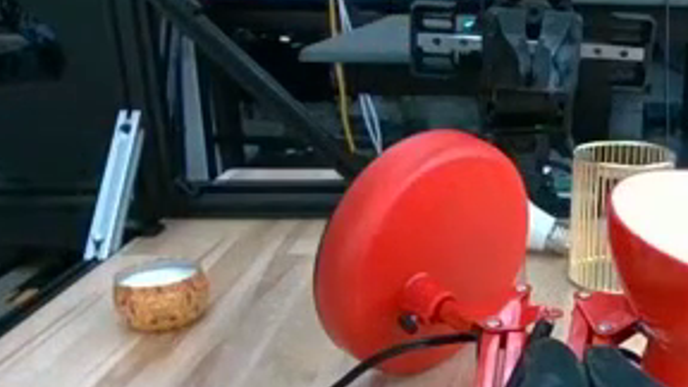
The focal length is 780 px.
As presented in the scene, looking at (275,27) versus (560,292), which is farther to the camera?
(275,27)

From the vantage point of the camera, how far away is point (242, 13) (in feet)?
10.562

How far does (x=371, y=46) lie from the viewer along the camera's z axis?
46.59 inches

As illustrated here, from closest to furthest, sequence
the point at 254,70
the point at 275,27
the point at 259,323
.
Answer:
the point at 259,323 < the point at 254,70 < the point at 275,27

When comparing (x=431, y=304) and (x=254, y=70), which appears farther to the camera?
(x=254, y=70)

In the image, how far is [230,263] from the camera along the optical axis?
26.97 inches

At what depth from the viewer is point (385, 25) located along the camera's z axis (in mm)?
1412

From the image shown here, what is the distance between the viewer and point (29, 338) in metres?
0.575

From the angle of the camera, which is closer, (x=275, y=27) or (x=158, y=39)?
(x=158, y=39)

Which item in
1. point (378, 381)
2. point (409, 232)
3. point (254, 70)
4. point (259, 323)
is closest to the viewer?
point (409, 232)

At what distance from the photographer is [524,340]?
0.377 m

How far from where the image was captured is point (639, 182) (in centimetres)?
33.9

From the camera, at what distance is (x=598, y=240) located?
55.2 centimetres

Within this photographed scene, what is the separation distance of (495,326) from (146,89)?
19.51 inches

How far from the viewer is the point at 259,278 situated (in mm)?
649

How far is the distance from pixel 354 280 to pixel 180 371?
15.9cm

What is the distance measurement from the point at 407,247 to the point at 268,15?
9.435ft

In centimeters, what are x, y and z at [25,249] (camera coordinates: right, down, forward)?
(-32.3, 6.1, 88.6)

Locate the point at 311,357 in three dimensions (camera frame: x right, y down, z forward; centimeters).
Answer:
(-1.9, 10.6, 50.7)

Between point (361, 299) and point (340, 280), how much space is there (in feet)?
0.052

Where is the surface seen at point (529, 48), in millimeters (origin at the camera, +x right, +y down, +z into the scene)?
(131, -102, 538)

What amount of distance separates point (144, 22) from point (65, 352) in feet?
1.111

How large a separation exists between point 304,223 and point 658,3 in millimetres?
559
